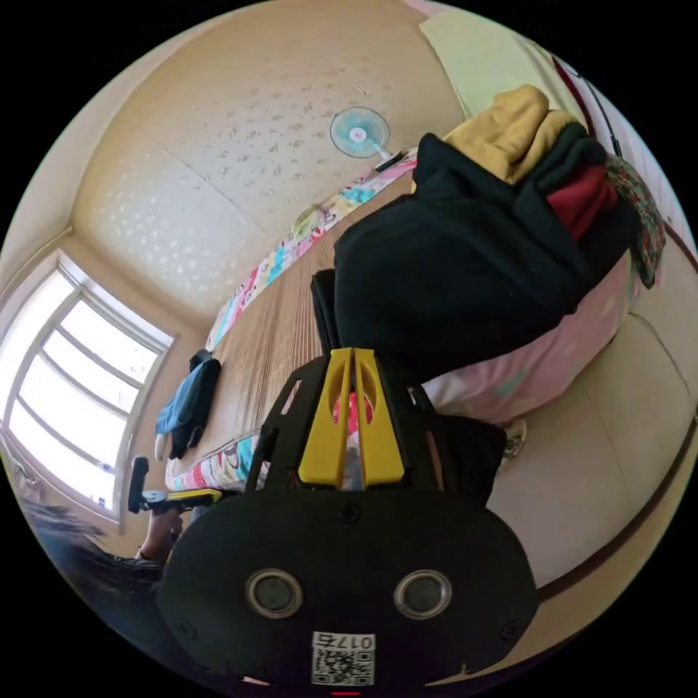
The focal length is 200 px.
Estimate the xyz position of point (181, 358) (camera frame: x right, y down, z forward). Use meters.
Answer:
(-1.736, 0.027, 1.710)

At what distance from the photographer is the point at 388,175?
86.3cm

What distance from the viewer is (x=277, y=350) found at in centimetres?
57.1

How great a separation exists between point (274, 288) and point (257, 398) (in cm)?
62.9

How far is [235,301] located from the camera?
156.8 centimetres

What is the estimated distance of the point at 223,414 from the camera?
0.64m

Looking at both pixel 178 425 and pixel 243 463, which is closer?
pixel 243 463

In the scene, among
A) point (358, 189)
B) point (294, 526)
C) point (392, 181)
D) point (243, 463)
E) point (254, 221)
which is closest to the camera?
point (294, 526)

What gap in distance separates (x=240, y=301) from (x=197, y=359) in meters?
0.55

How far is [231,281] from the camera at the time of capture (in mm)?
1751

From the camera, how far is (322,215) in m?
1.17

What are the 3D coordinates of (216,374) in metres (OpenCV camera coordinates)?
(-0.644, 0.091, 0.875)

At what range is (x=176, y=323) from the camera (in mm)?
1777

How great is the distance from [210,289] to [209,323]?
1.459 feet

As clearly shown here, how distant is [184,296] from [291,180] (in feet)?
5.22

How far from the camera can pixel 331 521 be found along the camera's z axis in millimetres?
42

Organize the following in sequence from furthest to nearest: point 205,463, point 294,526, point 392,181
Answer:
point 392,181, point 205,463, point 294,526

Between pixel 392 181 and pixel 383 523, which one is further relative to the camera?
pixel 392 181

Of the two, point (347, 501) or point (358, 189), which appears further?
point (358, 189)

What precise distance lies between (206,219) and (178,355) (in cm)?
135.4

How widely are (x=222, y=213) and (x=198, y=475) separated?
6.182 ft

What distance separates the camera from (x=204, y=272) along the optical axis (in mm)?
1621

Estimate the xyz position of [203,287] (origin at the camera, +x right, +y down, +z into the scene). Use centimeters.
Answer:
(-148.9, -69.7, 172.1)
